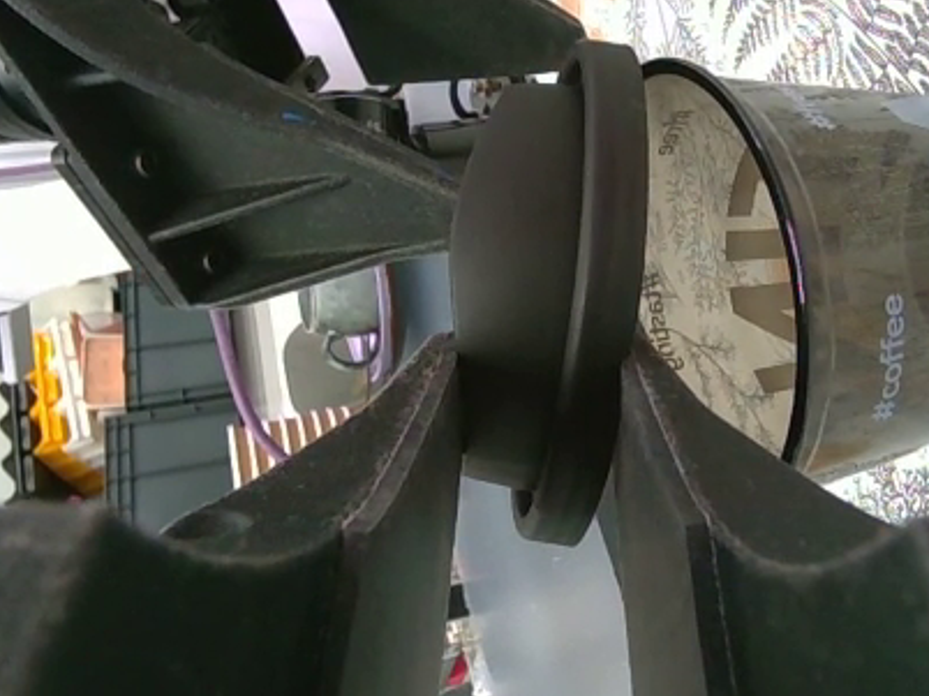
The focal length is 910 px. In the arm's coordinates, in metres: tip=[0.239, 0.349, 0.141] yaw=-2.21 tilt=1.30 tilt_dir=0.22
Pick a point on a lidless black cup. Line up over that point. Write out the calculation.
Lidless black cup: at (883, 274)
Spot straight below the gripper: (795, 319)
Error right in the picture: about 0.017 m
Error up in the picture: about 0.013 m
Picture right, in the arm's axes = (cos(yaw), sin(yaw)) = (cos(-2.21), sin(-2.21)) = (-0.597, -0.803)
Picture up, in the arm's axes = (-sin(yaw), cos(yaw)) = (0.803, -0.597)
Move = error right * picture right + error up * picture up = 0.017 * (-0.597, -0.803) + 0.013 * (0.803, -0.597) = (0.000, -0.021) m
Goal = tip + move = (0.239, 0.349) + (0.000, -0.021) = (0.239, 0.328) m
Length of the move = sqrt(0.000^2 + (-0.021)^2) = 0.021 m
Lined up before the move (within 0.02 m)? 0.021 >= 0.02, so no
